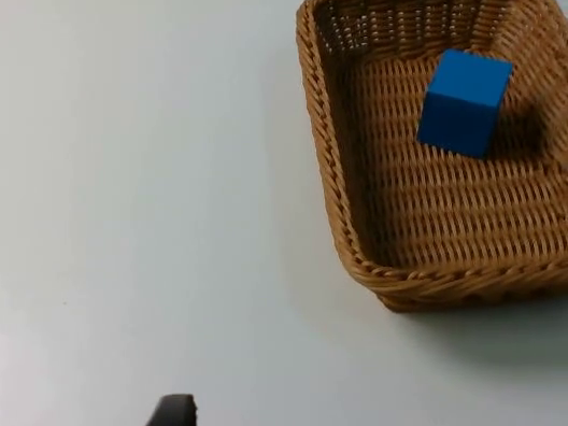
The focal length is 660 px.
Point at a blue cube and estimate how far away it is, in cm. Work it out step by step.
Location: (463, 100)
Edge pixels: (448, 150), (476, 55)
Apparent size = √((476 - 448)² + (150 - 55)²) = 99 px
Actual size ≈ 6.9 cm
Distance = focal length · actual size / apparent size = 660 · 6.9 / 99 = 46.0 cm
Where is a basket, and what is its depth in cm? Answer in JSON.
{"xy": [323, 141], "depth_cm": 44.5}
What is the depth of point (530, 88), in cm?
51.2
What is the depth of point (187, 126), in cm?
55.5
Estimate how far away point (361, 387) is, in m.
0.409
